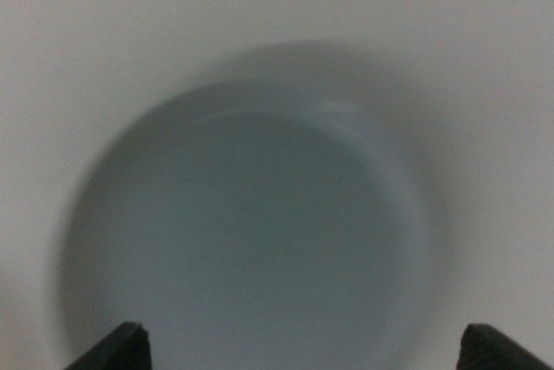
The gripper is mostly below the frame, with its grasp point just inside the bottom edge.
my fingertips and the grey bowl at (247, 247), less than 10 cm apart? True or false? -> false
